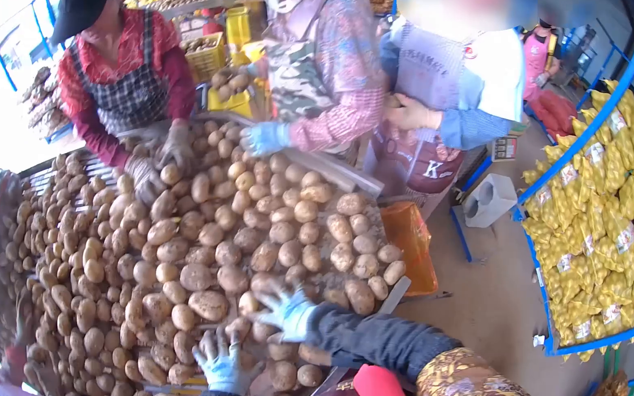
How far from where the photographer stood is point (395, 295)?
0.526m

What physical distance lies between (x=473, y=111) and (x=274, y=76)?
53.6 cm

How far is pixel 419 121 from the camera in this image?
2.011 feet

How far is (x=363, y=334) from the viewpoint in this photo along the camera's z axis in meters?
0.343

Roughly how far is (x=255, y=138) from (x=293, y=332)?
46.3 cm

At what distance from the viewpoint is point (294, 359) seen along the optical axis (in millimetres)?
460

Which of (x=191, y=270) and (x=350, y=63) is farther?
(x=191, y=270)

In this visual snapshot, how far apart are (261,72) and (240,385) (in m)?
0.913

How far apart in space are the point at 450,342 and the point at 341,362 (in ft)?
0.705

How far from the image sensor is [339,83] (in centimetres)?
45.9

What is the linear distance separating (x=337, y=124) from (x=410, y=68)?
0.328m

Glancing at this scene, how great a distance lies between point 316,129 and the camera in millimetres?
581

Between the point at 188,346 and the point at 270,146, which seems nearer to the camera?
the point at 188,346

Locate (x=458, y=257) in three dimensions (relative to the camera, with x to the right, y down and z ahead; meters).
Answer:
(0.917, 0.372, 1.397)

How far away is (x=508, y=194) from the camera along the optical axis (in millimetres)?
1073

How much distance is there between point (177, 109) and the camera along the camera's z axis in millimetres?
665

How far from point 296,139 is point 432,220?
1364mm

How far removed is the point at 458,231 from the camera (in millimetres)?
1421

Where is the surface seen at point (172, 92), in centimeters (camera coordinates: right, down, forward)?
(-46.6, -35.1, 66.2)

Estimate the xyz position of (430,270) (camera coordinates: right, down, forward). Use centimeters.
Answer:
(33.9, 21.2, 66.8)
